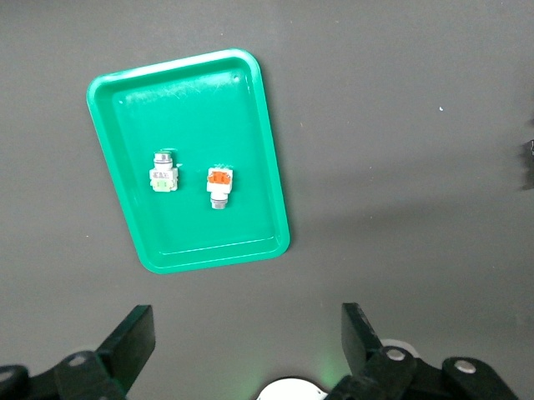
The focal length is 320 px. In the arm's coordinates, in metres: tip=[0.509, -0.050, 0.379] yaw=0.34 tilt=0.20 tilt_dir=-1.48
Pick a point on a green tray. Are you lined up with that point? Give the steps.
Green tray: at (197, 107)
Where the gripper would land: (274, 180)
Gap right in the image ≈ -0.119 m
Gap up in the image ≈ 0.112 m
Image right, in the arm's axes = (cos(yaw), sin(yaw)) = (cos(0.34), sin(0.34)) = (0.943, 0.333)
Image up, in the arm's axes = (-sin(yaw), cos(yaw)) = (-0.333, 0.943)
Move = gap right × image right + gap up × image up = -0.119 × (0.943, 0.333) + 0.112 × (-0.333, 0.943) = (-0.150, 0.066) m
Goal = tip + move = (0.509, -0.050) + (-0.150, 0.066) = (0.359, 0.016) m
Distance to move = √((-0.150)² + 0.066²) = 0.164 m
Lined up (within 0.02 m)? 0.164 ≥ 0.02, so no
